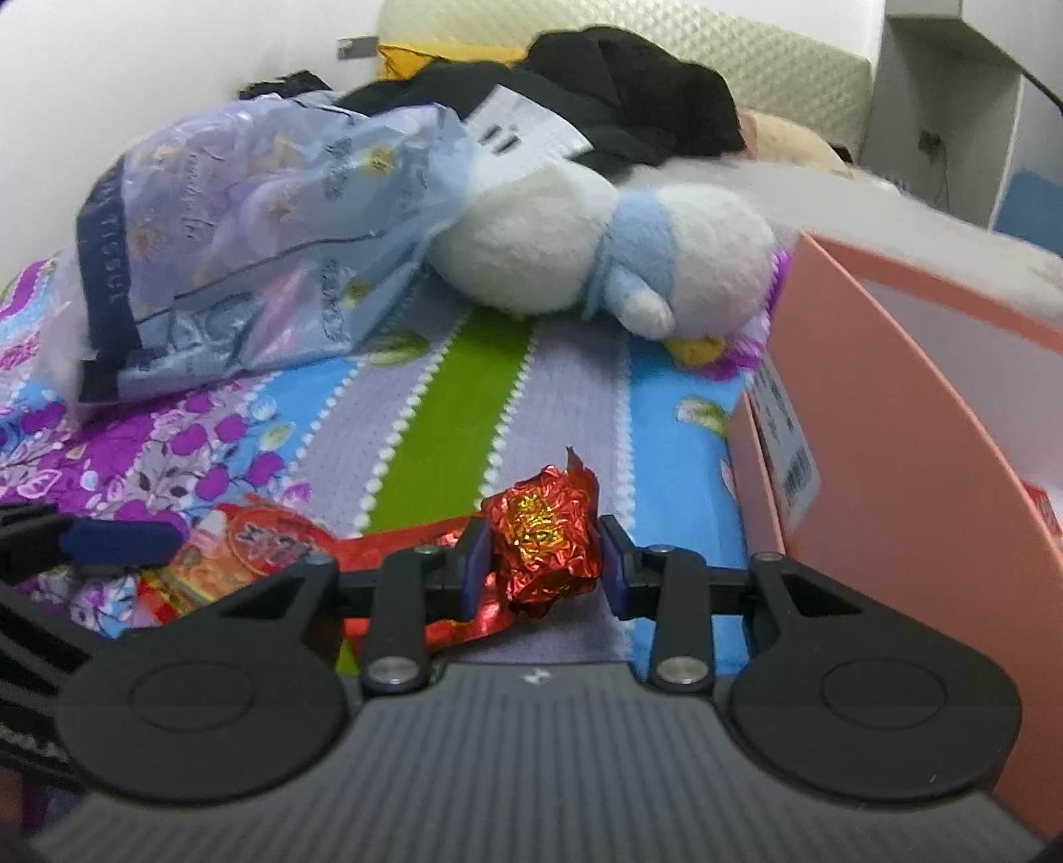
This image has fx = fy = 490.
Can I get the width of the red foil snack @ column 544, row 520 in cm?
Width-wise, the red foil snack @ column 544, row 520 comes in at 3.2 centimeters.

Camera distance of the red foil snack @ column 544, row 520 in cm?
The red foil snack @ column 544, row 520 lies at roughly 13.8 centimeters from the camera.

